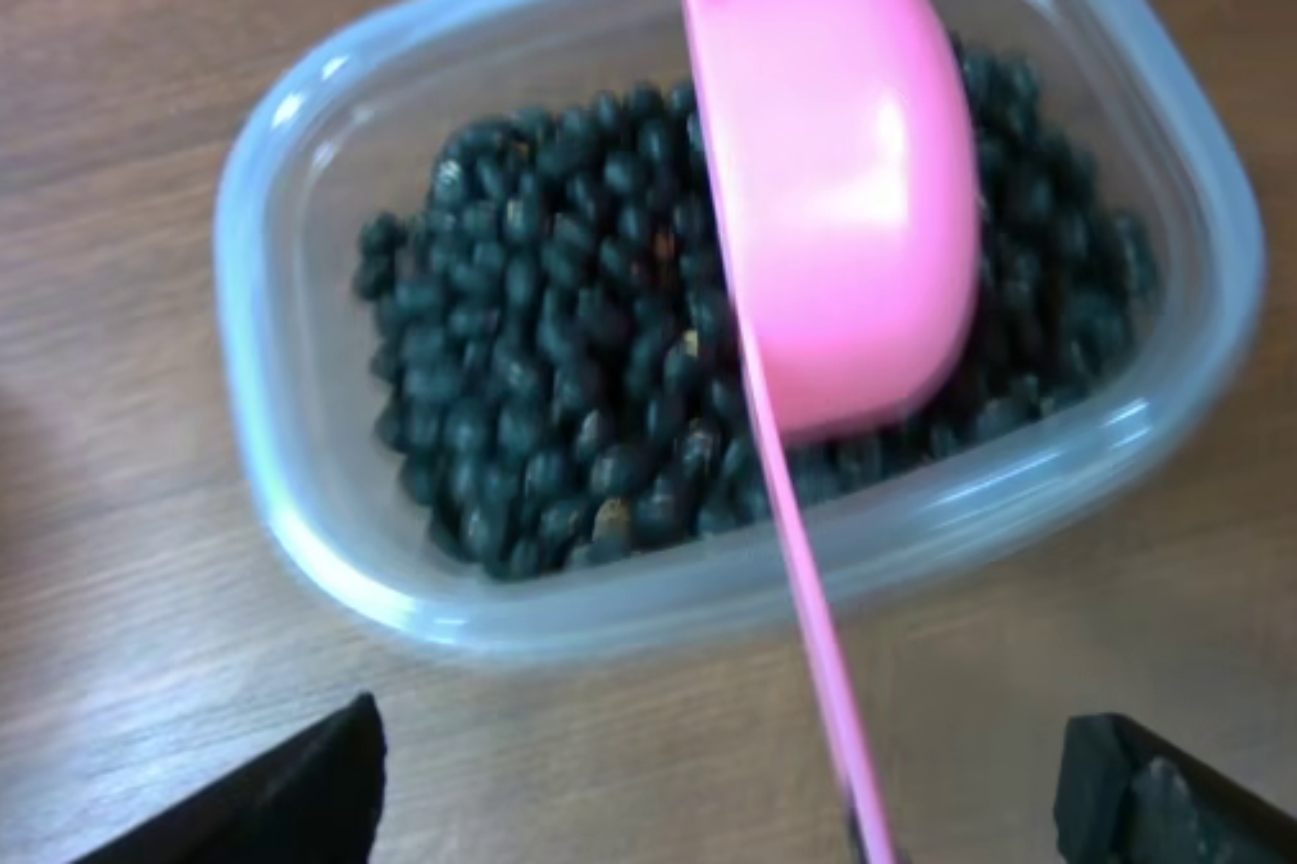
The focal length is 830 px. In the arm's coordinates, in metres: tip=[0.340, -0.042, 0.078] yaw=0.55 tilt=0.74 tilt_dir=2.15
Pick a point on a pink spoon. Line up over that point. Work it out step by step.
Pink spoon: pixel (826, 75)
Going straight down, the gripper lands at: (744, 734)
Offset right in the image ≈ 0.011 m
Offset up in the image ≈ 0.080 m
Image right, in the arm's axes = (cos(yaw), sin(yaw)) = (cos(0.55), sin(0.55)) = (0.853, 0.523)
Image up, in the arm's axes = (-sin(yaw), cos(yaw)) = (-0.523, 0.853)
Move = offset right · image right + offset up · image up = 0.011 · (0.853, 0.523) + 0.080 · (-0.523, 0.853) = (-0.032, 0.074) m
New position = tip + move = (0.340, -0.042) + (-0.032, 0.074) = (0.308, 0.032) m
Distance to move = √((-0.032)² + 0.074²) = 0.081 m
Lined up to begin with (within 0.02 m)? 0.081 ≥ 0.02, so no
